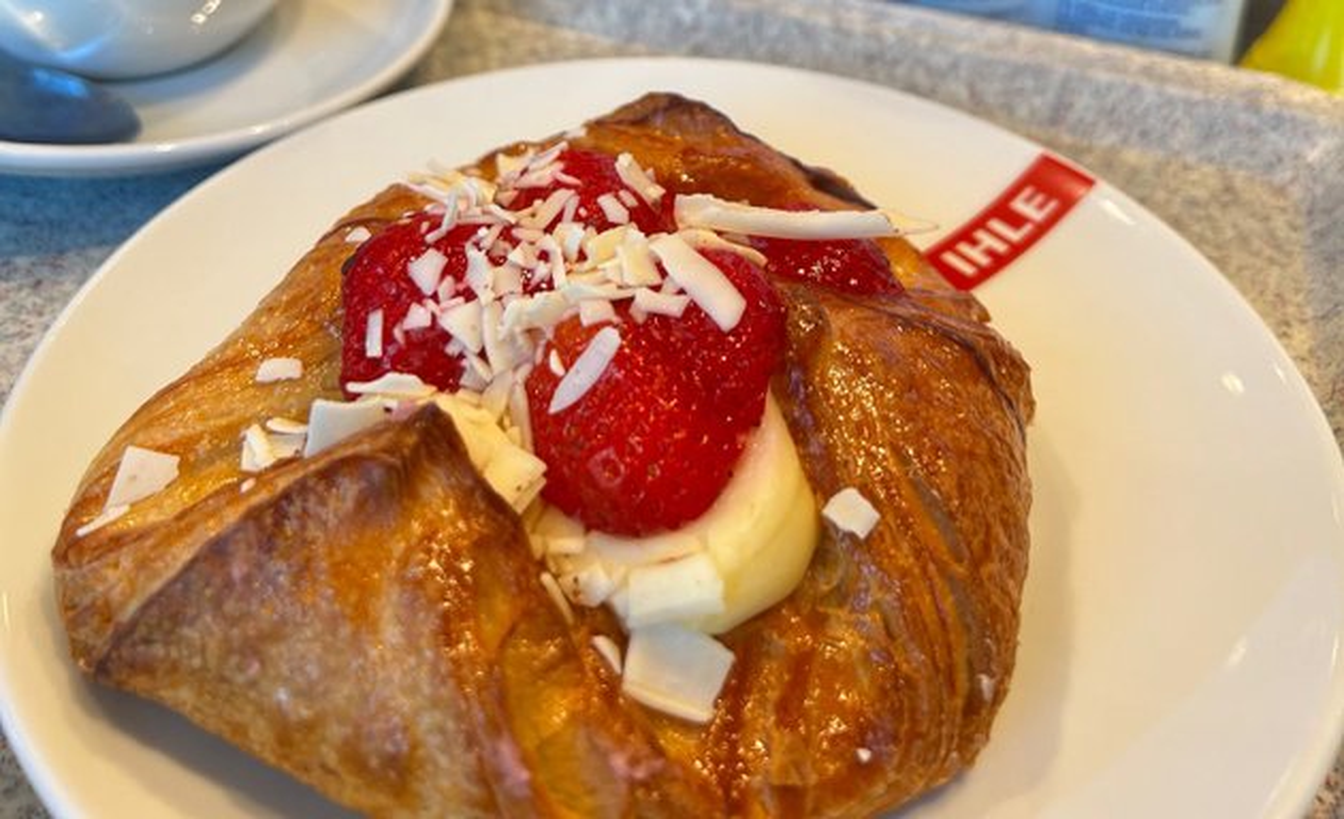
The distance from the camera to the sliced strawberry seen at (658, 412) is 19.8 cm.
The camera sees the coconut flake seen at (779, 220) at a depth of 22.1 cm.
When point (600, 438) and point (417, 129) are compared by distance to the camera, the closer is point (600, 438).
